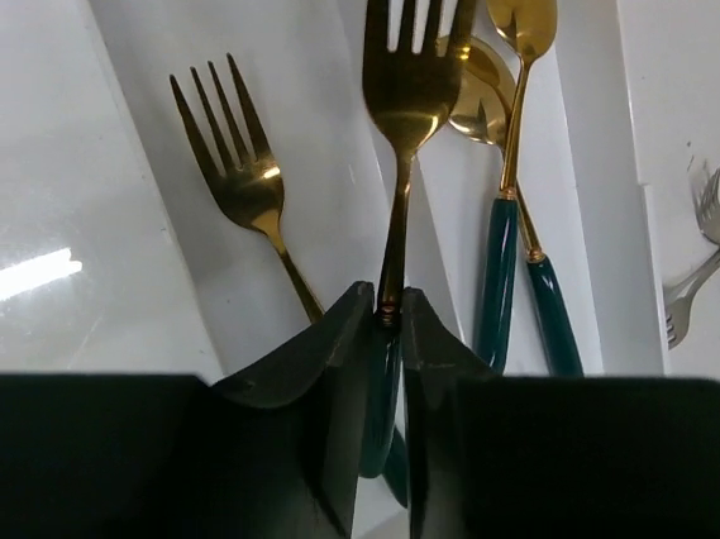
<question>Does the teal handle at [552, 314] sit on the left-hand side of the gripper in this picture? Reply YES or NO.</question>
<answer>NO</answer>
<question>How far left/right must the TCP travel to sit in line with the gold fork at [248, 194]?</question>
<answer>Left: 47 mm</answer>
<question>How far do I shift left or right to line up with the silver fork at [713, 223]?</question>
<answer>Right: 199 mm</answer>
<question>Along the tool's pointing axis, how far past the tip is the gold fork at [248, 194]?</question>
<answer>Approx. 35 mm</answer>
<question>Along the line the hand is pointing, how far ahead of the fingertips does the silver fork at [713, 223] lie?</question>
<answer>Approx. 125 mm</answer>
